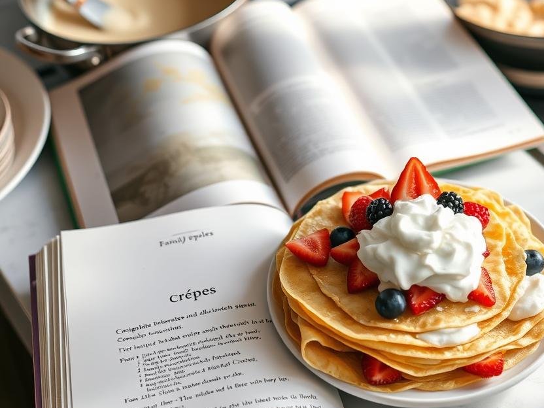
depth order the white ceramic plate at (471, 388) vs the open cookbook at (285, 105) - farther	open cookbook
